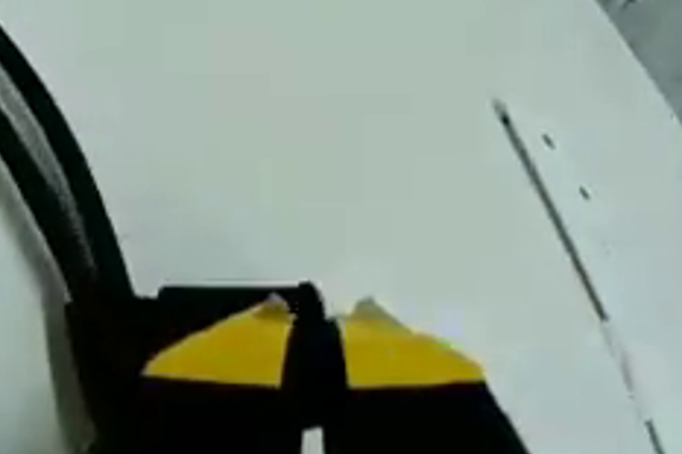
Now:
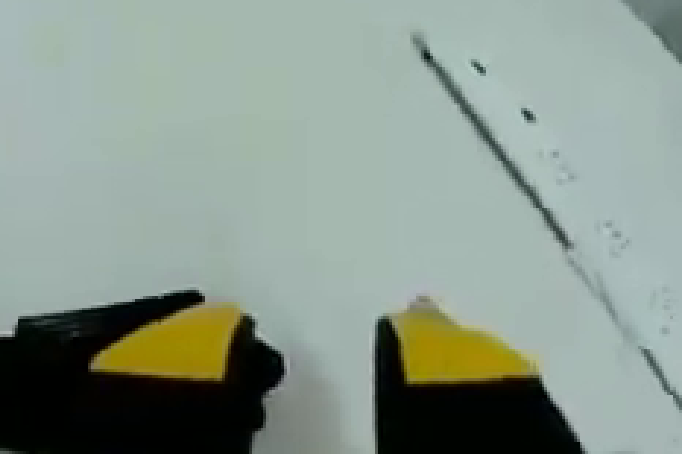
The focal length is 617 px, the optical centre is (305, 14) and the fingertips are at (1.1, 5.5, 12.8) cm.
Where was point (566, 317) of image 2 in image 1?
[588, 378]
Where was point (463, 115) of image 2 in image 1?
[531, 182]
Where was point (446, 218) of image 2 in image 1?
[510, 271]
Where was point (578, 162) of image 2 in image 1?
[617, 242]
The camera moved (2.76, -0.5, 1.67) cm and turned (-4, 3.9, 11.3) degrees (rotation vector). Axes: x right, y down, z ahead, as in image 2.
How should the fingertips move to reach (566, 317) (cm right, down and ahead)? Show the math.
Same point in image 1: (588, 378)
Lens distortion: too large to triangulate
Estimated depth: about 18.3 cm
Right of the camera: about 9.1 cm
Down from the camera: about 10.6 cm
Offset = (right, down, depth) - fingertips = (9.1, 10.6, 18.3) - (1.1, 5.5, 12.8) = (8.0, 5.1, 5.5) cm
Would closing now pinch that exact spot? no
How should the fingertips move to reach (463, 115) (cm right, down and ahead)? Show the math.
Same point in image 1: (531, 182)
Lens distortion: too large to triangulate
Estimated depth: about 25.7 cm
Right of the camera: about 6.8 cm
Down from the camera: about 4.4 cm
Offset = (right, down, depth) - fingertips = (6.8, 4.4, 25.7) - (1.1, 5.5, 12.8) = (5.7, -1.1, 12.9) cm
Would closing now pinch that exact spot? no
